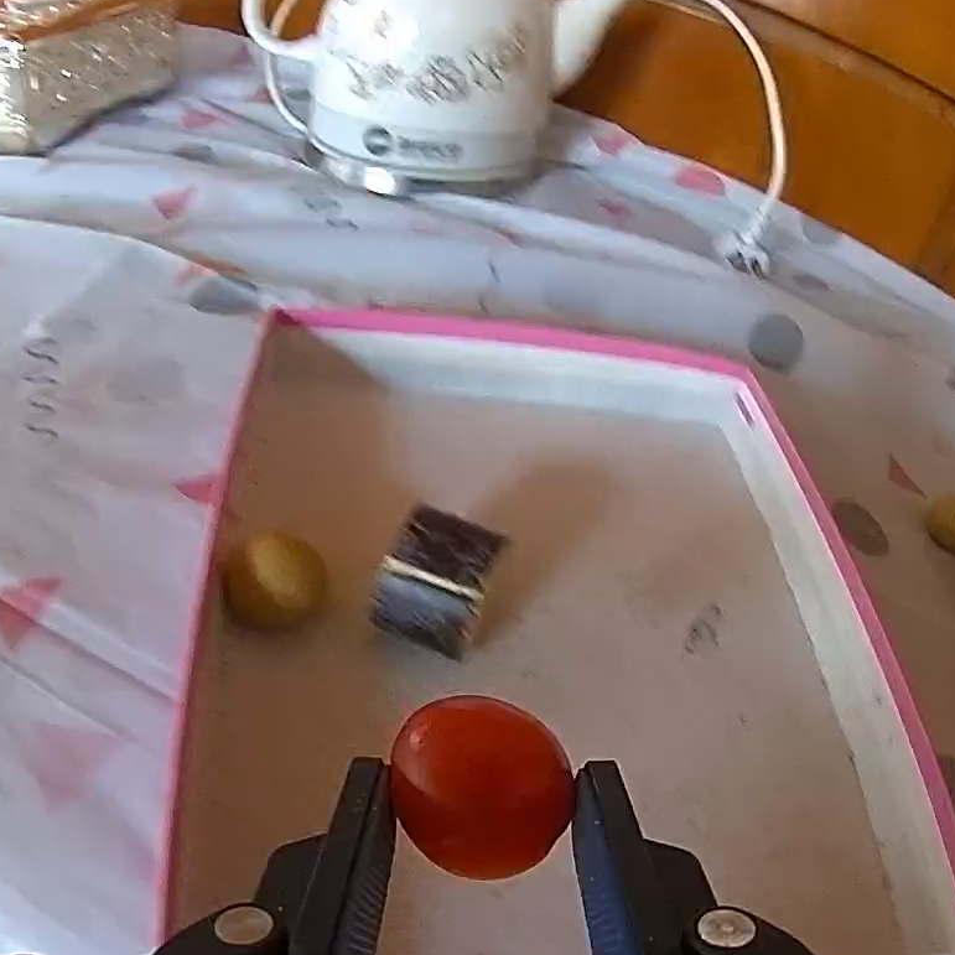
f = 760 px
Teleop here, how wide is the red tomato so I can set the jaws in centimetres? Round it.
approximately 3 cm
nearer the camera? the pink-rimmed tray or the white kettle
the pink-rimmed tray
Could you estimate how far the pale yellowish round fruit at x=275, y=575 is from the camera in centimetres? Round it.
approximately 18 cm
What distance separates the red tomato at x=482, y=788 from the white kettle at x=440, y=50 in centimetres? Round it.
approximately 39 cm
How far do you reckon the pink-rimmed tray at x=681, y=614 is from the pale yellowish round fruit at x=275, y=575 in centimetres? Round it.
approximately 12 cm
